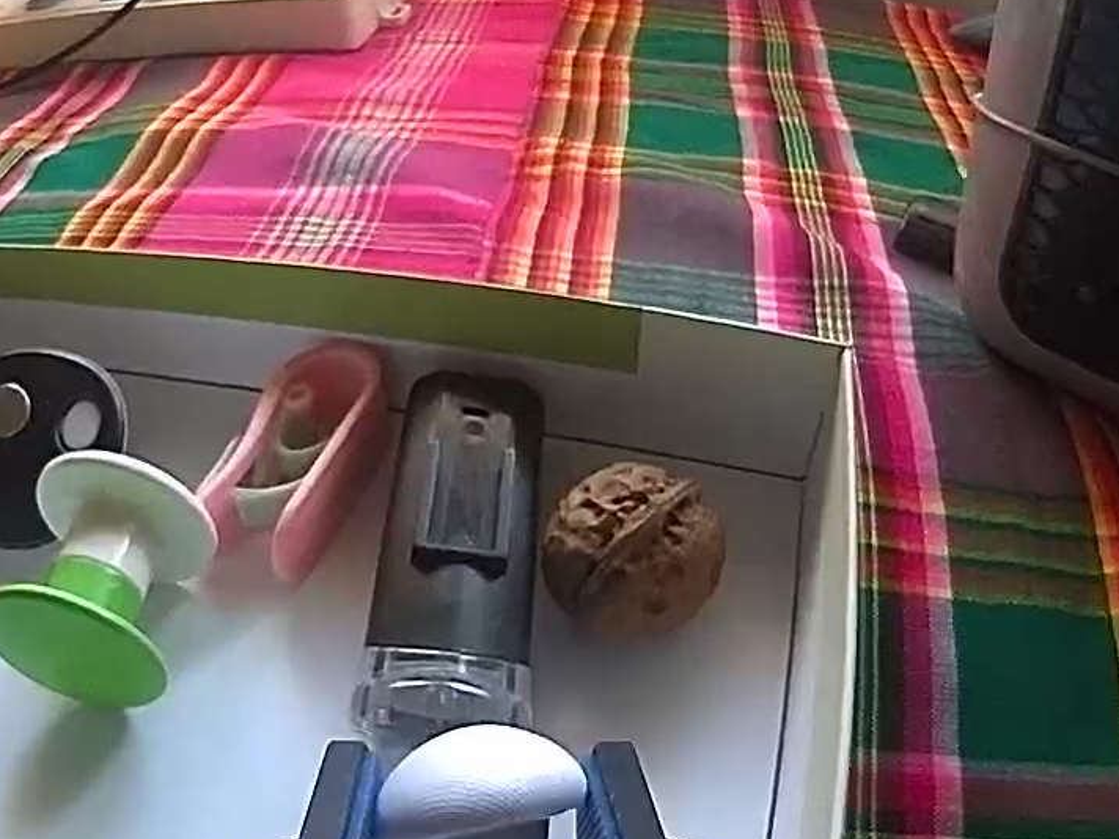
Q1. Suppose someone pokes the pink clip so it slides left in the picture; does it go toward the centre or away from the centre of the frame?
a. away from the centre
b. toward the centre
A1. a

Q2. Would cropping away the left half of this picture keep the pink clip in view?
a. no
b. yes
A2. a

